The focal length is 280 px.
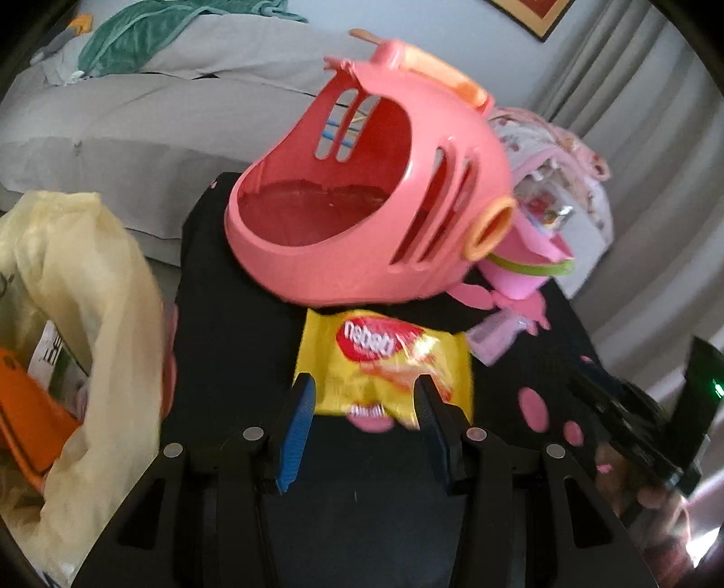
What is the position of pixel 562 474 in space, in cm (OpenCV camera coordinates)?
(5.5, 4.6, 5.1)

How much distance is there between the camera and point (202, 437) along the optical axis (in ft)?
0.36

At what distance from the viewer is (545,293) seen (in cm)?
35.9

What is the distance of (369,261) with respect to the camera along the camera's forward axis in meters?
0.15

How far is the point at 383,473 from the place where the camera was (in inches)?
5.31

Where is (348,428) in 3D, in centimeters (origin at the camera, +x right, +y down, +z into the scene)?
(-0.8, 6.8, 14.5)

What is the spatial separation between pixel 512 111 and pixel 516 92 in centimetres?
61.3

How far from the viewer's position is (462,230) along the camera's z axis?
0.506ft

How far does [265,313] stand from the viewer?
6.57 inches

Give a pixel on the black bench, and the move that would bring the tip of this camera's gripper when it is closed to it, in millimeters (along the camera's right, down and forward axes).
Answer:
(226, 317), offset (-82, -28, 24)

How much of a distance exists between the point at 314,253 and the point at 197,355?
0.09 meters

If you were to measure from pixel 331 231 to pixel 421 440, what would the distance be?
0.18 metres

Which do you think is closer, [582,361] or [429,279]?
[429,279]

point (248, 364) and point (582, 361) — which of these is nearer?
point (248, 364)

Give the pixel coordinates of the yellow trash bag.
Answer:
(81, 317)

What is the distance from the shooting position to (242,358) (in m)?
0.14

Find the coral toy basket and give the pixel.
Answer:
(371,195)

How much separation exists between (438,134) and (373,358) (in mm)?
126

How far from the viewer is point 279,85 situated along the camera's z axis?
2.329 ft
